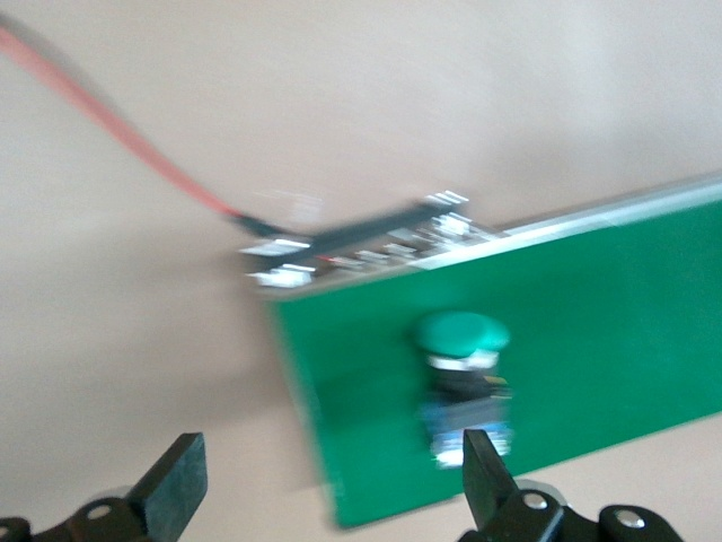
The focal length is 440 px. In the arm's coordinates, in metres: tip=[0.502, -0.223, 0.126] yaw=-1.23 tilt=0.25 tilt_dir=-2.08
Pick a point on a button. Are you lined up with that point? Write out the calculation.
Button: at (463, 366)
Where the gripper would land: (323, 358)
Offset right in the picture: about 0.073 m
Offset up in the picture: about -0.007 m
Picture right, in the arm's axes = (cos(yaw), sin(yaw)) = (cos(-1.23), sin(-1.23)) = (0.334, -0.942)
Picture up, in the arm's axes = (-sin(yaw), cos(yaw)) = (0.942, 0.334)
Move = offset right * picture right + offset up * picture up = 0.073 * (0.334, -0.942) + (-0.007) * (0.942, 0.334) = (0.018, -0.071) m
Target = tip + move = (0.502, -0.223) + (0.018, -0.071) = (0.520, -0.294) m
Distance to move = sqrt(0.018^2 + (-0.071)^2) = 0.073 m
Lined up (within 0.02 m)? 0.073 >= 0.02, so no
